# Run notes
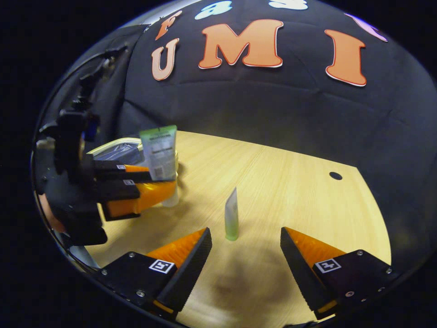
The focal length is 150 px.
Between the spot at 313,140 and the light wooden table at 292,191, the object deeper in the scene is the spot at 313,140.
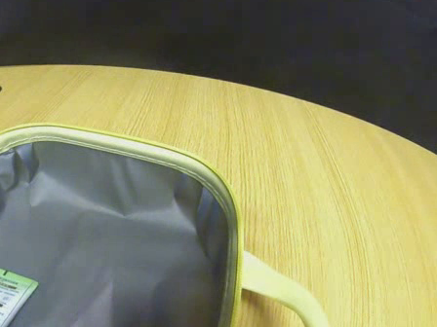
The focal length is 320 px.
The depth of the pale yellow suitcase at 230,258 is 18.1 centimetres.
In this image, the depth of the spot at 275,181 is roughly 35.9 centimetres.
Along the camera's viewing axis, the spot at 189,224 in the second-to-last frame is 27.8 centimetres out.
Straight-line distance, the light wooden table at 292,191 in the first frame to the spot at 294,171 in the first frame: 12.3 centimetres.
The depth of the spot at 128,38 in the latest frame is 47.8 centimetres.
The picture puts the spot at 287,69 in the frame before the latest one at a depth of 38.0 centimetres.
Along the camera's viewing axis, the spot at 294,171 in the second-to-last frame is 44.6 centimetres out.
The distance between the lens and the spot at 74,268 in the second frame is 20.3 centimetres.
